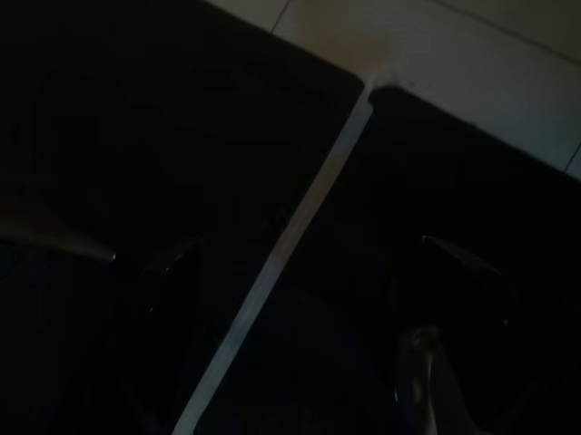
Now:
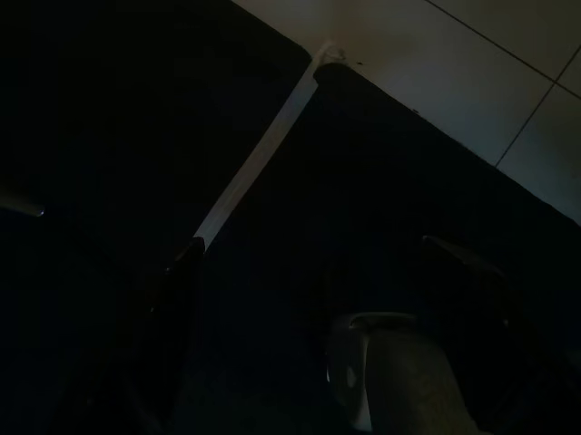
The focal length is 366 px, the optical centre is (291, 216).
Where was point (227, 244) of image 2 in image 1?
[297, 274]
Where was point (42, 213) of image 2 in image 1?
[114, 257]
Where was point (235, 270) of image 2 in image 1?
[308, 299]
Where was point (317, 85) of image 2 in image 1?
[372, 109]
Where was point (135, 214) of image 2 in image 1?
[204, 251]
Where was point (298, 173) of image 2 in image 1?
[362, 197]
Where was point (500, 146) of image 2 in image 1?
[567, 150]
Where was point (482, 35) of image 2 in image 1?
[533, 43]
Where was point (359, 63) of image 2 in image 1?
[412, 84]
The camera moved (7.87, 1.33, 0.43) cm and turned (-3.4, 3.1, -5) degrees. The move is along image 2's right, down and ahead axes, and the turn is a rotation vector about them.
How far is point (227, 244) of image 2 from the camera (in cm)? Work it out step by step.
Same point in image 1: (297, 274)
Lens distortion: small
Corrected for the turn = (297, 274) rotated by (3.4, -3.1, 5) degrees = (273, 251)
Parallax in x = 273 - 227 = 46 px
Pixels from centre = 273 - 291 = -18 px
Depth = (focal length · move right - pixels from centre · move ahead) / parallax = (366 · 7.87 - (-18) · 0.43) / 46 = (2880.42 - (-7.74)) / 46 = 2888.16 / 46 = 62.8 cm
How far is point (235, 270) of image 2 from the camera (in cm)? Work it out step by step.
Same point in image 1: (308, 299)
Lens distortion: small
Corrected for the turn = (308, 299) rotated by (3.4, -3.1, 5) degrees = (282, 277)
Parallax in x = 282 - 235 = 47 px
Pixels from centre = 282 - 291 = -9 px
Depth = (focal length · move right - pixels from centre · move ahead) / parallax = (366 · 7.87 - (-9) · 0.43) / 47 = (2880.42 - (-3.87)) / 47 = 2884.29 / 47 = 61.4 cm
